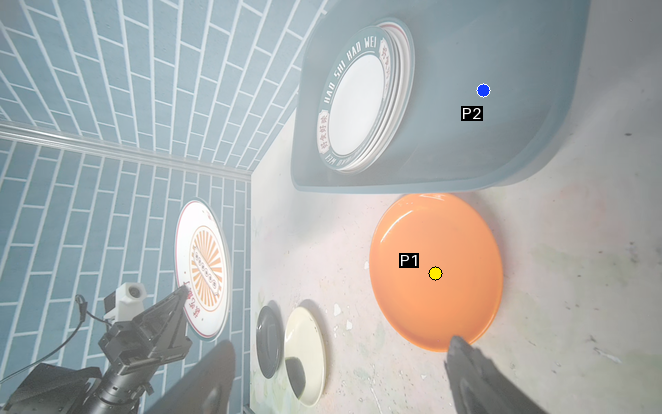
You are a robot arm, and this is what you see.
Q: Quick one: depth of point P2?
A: approximately 22.3cm
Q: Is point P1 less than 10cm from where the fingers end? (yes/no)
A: no
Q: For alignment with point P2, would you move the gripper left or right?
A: right
